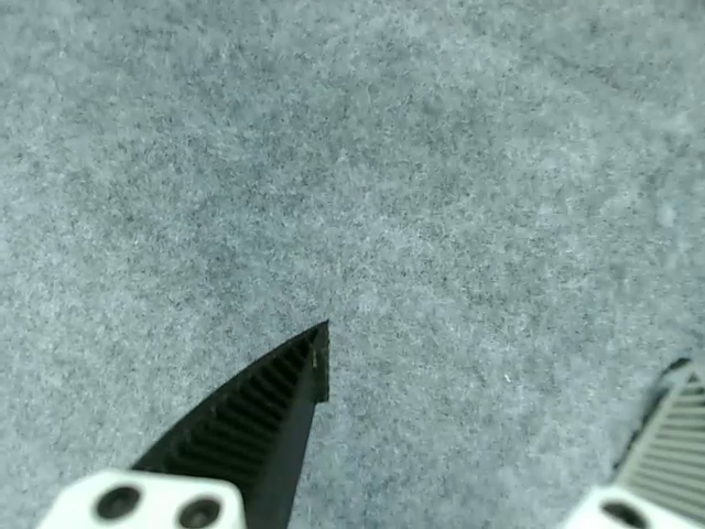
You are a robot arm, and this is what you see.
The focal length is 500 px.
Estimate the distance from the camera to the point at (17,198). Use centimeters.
Roughly 22.3cm.
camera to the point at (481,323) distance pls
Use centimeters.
Its depth is about 18.9cm.
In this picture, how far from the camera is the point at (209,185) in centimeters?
About 20.8cm from the camera.
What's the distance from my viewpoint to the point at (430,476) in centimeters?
It's roughly 19.4cm from the lens.
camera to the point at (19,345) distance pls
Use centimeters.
The point at (19,345) sits about 22.5cm away.
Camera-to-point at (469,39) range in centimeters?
Around 18.9cm.
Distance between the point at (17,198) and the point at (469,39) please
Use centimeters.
It's about 20.5cm.
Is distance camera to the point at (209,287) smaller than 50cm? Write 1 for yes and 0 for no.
1
